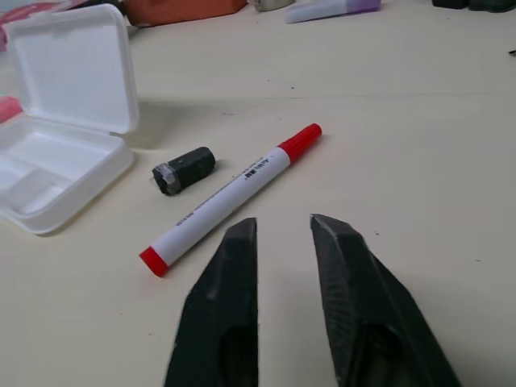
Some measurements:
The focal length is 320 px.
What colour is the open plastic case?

The open plastic case is white.

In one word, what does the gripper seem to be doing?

Grasping

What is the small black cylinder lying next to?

A marker with red ends

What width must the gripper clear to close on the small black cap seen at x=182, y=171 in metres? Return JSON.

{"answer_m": 0.019}

